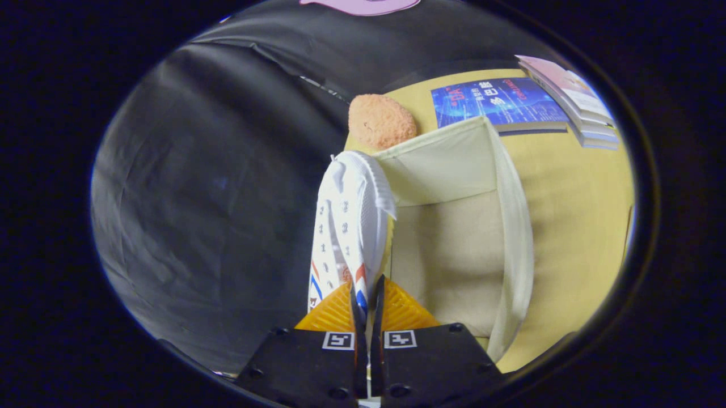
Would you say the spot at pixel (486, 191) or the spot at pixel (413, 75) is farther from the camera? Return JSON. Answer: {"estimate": "spot at pixel (413, 75)"}
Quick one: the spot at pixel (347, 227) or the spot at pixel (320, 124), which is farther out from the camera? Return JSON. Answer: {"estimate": "spot at pixel (320, 124)"}
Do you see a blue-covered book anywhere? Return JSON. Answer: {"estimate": true}
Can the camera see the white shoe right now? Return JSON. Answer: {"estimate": true}
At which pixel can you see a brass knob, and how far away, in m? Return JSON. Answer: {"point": null, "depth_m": null}
